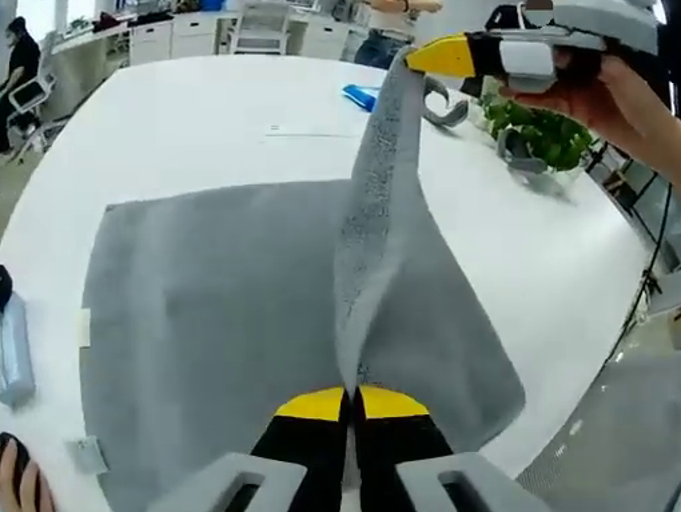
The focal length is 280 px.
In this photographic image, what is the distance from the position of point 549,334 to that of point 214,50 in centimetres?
283.9

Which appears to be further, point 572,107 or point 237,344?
point 237,344

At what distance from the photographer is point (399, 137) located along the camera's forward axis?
0.165m

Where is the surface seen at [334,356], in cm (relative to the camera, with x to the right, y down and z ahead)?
(-0.6, 8.7, 23.6)

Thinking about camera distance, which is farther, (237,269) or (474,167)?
(474,167)

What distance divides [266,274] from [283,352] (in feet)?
0.265

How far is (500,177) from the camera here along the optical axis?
583 mm

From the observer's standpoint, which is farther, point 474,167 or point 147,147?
point 474,167

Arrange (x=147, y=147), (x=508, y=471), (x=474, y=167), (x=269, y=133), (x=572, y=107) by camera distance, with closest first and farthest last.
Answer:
1. (x=572, y=107)
2. (x=508, y=471)
3. (x=147, y=147)
4. (x=269, y=133)
5. (x=474, y=167)

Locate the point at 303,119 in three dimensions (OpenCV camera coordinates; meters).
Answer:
(-0.074, -0.260, 0.497)

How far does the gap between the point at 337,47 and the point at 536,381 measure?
9.453ft

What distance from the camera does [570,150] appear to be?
1.842 feet

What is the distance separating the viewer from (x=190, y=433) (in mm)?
164

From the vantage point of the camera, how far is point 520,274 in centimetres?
37.5

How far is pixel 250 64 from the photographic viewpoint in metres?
0.673

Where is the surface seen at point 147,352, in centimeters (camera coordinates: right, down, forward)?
(-16.8, 8.1, 19.2)

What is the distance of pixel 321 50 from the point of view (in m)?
2.141

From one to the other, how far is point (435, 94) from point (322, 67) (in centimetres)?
45.9

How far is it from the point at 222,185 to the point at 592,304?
680 millimetres

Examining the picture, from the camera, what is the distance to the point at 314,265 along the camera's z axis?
11.54 inches

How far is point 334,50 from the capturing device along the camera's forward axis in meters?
2.182

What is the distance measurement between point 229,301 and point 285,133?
12.74 inches

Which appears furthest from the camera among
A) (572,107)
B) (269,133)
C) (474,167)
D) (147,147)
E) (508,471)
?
(474,167)
